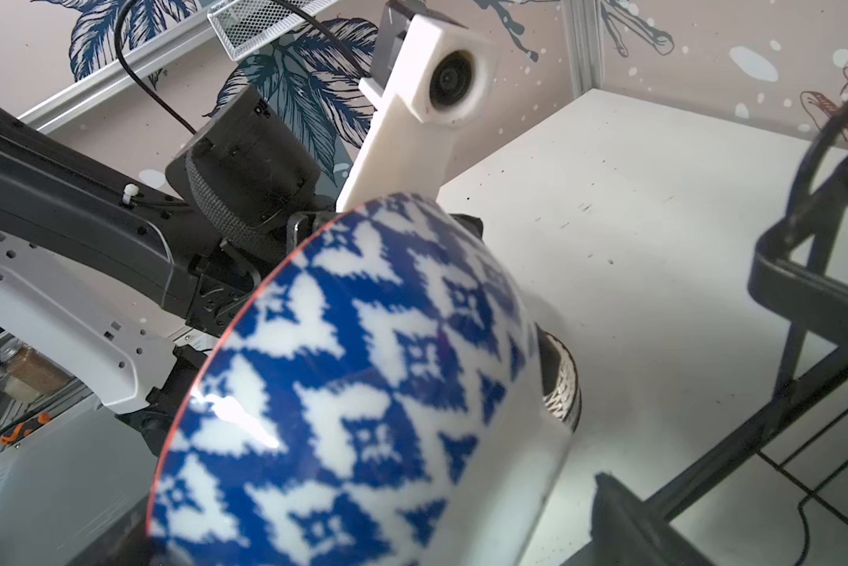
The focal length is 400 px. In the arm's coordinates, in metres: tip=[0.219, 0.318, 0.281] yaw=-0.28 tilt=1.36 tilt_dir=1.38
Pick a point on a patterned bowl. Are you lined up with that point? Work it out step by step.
Patterned bowl: at (348, 408)
Going straight down, the gripper lands at: (393, 498)
Error right in the picture ≈ 0.007 m (measured in the arm's xy plane; from this camera angle, the point appears left of the landing spot)
Error up in the picture ≈ -0.004 m
Picture right, in the arm's axes = (cos(yaw), sin(yaw)) = (cos(-0.28), sin(-0.28)) = (0.961, -0.276)
Picture up, in the arm's axes = (-sin(yaw), cos(yaw)) = (0.276, 0.961)
Move = error right * picture right + error up * picture up = 0.007 * (0.961, -0.276) + (-0.004) * (0.276, 0.961) = (0.006, -0.006) m
Target = tip + move = (0.219, 0.318) + (0.006, -0.006) = (0.225, 0.312) m
Length of the move = sqrt(0.006^2 + (-0.006)^2) = 0.008 m
Lined up (within 0.02 m)? 0.008 < 0.02, so yes
